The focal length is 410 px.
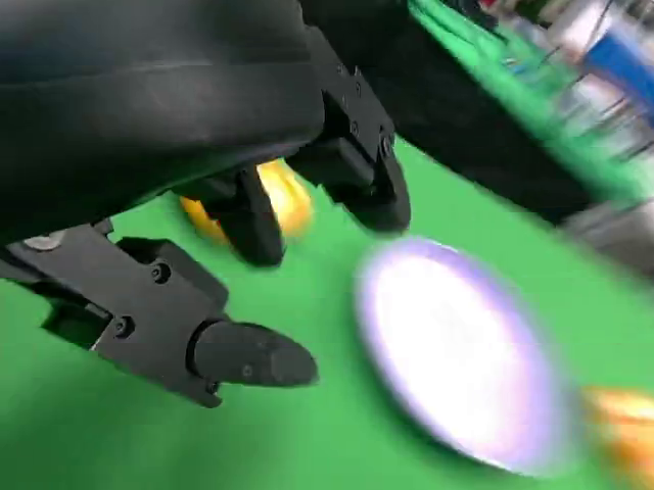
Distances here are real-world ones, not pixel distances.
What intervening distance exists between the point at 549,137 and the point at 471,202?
0.384 meters

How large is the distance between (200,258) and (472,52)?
2.631 ft

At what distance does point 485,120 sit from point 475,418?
0.699 meters

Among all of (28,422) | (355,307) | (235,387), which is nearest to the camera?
(28,422)

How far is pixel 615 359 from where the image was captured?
1.798 ft

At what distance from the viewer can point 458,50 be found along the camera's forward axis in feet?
2.633

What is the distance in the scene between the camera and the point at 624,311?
0.680 metres

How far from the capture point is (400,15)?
77.8 cm

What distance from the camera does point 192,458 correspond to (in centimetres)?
19.4

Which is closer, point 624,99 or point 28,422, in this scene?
point 28,422

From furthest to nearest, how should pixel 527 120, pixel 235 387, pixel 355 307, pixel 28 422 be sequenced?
pixel 527 120
pixel 355 307
pixel 235 387
pixel 28 422

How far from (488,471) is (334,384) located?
14.3 cm

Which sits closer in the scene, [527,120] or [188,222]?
[188,222]

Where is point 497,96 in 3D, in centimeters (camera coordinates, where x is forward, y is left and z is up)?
(81.5, -33.5, 30.8)

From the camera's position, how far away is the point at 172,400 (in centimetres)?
20.4

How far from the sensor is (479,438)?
29.9 cm

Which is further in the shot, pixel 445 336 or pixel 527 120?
pixel 527 120

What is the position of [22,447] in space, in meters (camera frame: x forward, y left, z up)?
(0.162, 0.126, -0.082)

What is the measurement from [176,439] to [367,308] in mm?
170

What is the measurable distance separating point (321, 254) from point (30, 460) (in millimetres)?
226

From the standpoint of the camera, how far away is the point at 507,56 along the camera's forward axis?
1011 millimetres

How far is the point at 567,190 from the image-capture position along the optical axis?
0.887 m

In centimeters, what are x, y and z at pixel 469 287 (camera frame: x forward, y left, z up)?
(40.6, -13.8, -4.1)
